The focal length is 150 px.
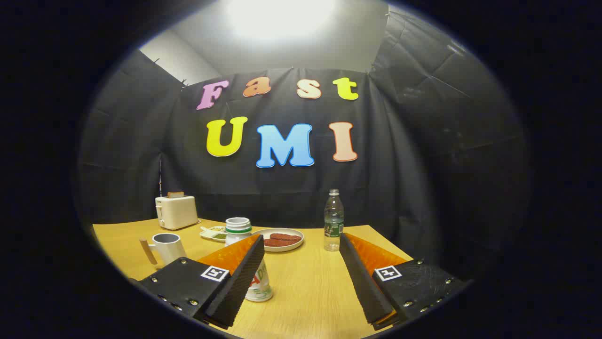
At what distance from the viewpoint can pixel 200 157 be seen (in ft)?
3.296

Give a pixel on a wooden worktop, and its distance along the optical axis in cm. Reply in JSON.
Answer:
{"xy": [305, 282], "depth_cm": 26.3}

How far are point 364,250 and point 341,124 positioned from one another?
3.111 feet

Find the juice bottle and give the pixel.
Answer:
(261, 288)

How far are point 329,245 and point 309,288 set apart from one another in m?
0.196

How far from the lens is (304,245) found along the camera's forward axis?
1.560 ft

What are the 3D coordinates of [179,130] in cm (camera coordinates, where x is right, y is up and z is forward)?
(-121.3, 50.1, 105.4)

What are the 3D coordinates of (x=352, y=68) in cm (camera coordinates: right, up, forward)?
(46.8, 119.6, 110.5)

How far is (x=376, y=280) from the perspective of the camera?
6.2 centimetres

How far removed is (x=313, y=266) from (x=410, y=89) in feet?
3.624

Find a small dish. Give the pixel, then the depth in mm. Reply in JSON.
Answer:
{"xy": [212, 232], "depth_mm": 524}

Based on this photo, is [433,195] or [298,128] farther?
[298,128]

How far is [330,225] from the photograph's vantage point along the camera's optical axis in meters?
0.422

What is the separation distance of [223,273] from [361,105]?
3.754ft

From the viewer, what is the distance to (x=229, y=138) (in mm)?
990

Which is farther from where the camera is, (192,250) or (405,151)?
(405,151)

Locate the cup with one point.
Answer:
(165,248)

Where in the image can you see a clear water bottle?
(333,220)

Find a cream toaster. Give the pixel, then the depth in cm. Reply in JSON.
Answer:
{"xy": [176, 212], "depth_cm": 55.4}

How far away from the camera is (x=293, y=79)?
98.5cm

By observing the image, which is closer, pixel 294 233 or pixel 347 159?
pixel 294 233

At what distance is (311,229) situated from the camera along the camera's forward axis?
63.1cm

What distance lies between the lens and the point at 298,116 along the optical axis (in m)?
0.948
